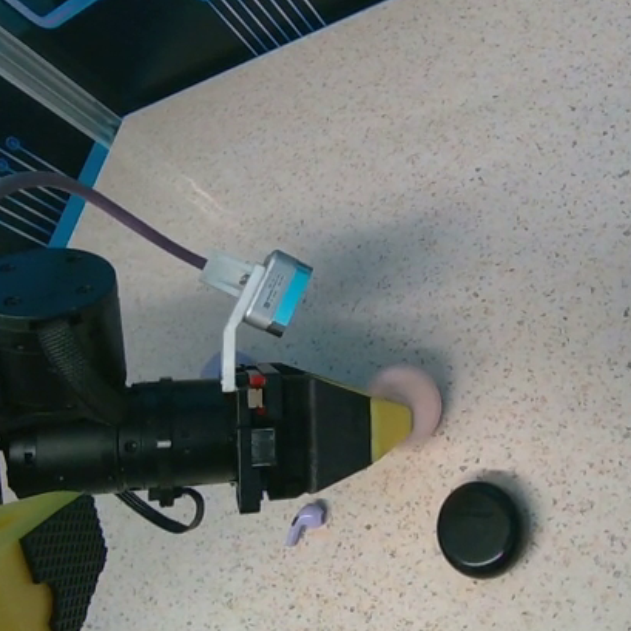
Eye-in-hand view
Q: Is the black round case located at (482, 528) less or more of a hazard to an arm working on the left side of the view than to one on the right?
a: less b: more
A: a
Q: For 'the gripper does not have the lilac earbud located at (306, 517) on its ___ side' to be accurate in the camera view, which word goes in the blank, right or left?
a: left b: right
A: b
